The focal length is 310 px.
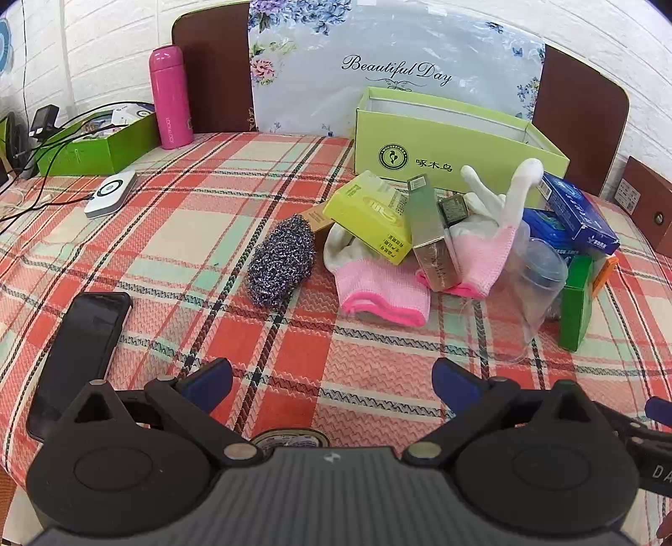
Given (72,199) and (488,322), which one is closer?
(488,322)

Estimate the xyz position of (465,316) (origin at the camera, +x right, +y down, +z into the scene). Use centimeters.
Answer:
(10.7, 2.5, 23.2)

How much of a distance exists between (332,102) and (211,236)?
12.92 inches

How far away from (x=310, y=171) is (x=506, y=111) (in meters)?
0.347

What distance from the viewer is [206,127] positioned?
1.708ft

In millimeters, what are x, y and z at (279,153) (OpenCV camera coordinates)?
(-76, -189, 422)

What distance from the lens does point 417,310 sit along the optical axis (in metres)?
0.201

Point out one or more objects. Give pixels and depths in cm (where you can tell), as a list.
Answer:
- steel scourer [279, 262]: 22.6 cm
- open light-green box [454, 142]: 31.5 cm
- white-and-pink gloves [482, 234]

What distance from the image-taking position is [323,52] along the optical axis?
39.4cm

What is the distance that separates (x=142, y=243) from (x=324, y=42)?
0.397 m

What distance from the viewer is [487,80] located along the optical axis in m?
0.370

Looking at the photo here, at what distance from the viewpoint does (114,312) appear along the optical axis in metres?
0.212

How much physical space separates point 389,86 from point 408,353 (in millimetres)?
422

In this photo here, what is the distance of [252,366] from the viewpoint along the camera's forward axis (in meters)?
0.198

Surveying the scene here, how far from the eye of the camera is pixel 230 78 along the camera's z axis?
444 mm

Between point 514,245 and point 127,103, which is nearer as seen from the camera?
point 514,245

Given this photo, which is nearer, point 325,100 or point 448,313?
point 448,313

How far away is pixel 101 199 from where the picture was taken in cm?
31.8
